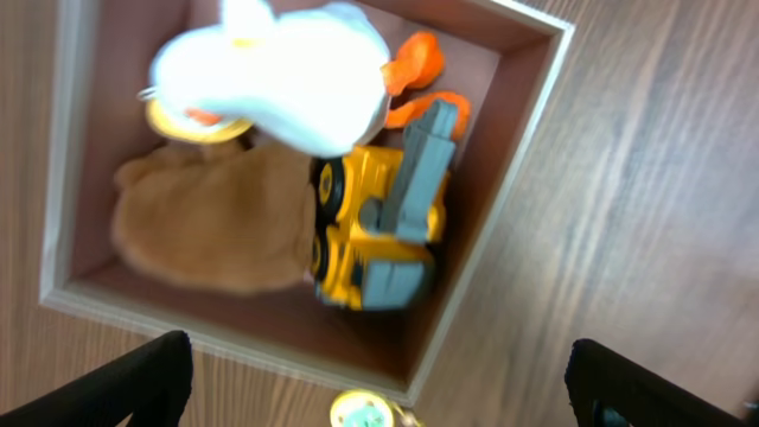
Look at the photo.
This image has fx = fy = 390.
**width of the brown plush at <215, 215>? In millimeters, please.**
98

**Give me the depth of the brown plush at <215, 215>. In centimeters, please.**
18.6

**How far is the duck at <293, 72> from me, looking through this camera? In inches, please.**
6.9

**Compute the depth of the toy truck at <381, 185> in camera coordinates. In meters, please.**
0.198

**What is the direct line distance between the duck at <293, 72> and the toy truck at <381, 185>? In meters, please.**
0.068

